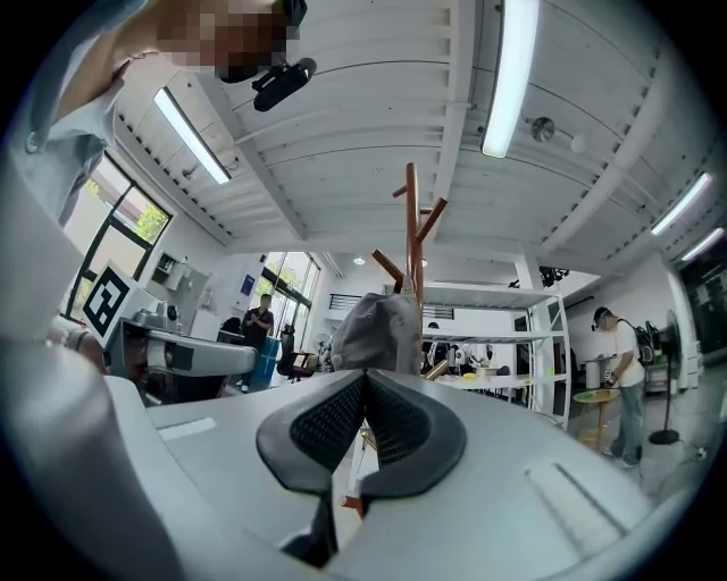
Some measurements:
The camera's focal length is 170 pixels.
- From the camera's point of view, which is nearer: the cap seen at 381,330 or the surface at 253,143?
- The cap seen at 381,330 is the nearer one.
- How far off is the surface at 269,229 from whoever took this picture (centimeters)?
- Roughly 277.8 centimeters from the viewpoint.
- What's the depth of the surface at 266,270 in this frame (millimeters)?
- I'd say 4293 millimeters.
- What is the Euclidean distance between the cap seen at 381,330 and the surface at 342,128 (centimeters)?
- It's about 178.0 centimeters.
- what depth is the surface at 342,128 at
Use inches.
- Close to 47.3 inches.
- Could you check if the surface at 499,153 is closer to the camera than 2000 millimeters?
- Yes.
